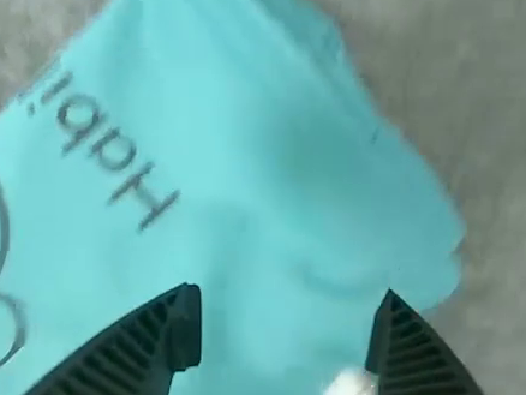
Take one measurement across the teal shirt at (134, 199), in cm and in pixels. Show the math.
True size: about 15.0 cm
Endpoints: (27, 91), (325, 390)
Size in the image = sqrt((325 - 27)^2 + (390 - 91)^2) = 422 px
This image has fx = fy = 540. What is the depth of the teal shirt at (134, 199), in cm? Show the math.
Distance = focal length * true size / size in the image = 540 * 15.0 / 422 = 19.2 cm
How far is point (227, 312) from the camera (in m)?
0.193
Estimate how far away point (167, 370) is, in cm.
11.3
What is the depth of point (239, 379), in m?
0.196
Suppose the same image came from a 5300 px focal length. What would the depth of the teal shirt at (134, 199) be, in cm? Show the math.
Distance = focal length * true size / size in the image = 5300 * 15.0 / 422 = 188.4 cm
